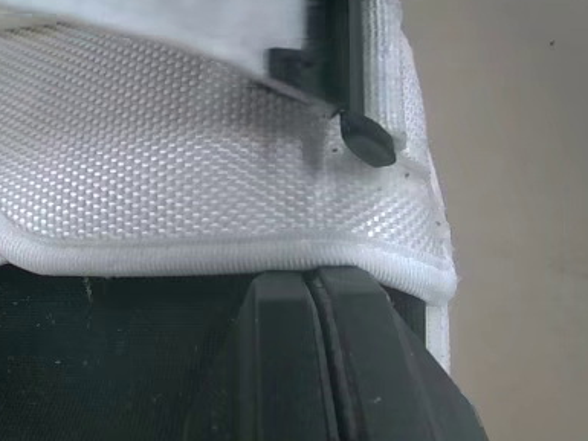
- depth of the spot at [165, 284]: 4 in
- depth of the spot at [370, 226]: 4 in
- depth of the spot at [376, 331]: 3 in
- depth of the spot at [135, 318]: 4 in
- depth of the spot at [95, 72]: 4 in
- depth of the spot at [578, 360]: 5 in
